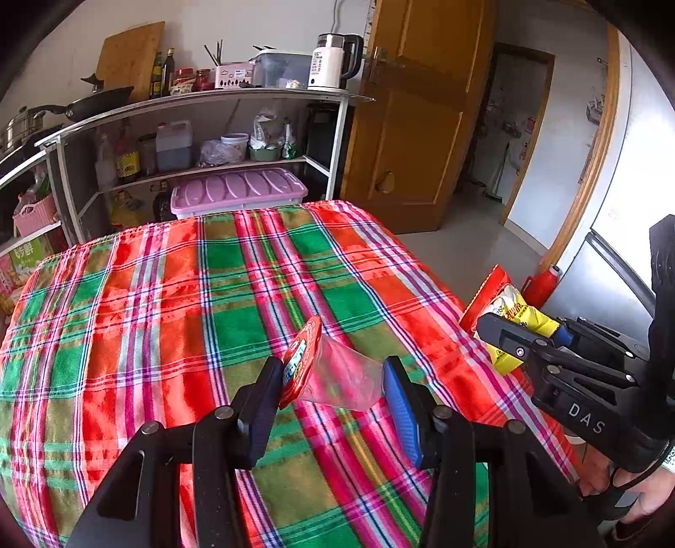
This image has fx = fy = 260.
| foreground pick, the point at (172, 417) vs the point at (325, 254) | point at (172, 417) |
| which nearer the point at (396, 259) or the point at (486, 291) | point at (486, 291) |
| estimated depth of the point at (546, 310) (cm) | 61.2 |
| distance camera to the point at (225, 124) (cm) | 93.6 |
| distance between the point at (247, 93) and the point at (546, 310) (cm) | 115.1 |
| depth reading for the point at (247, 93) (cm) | 58.3 |
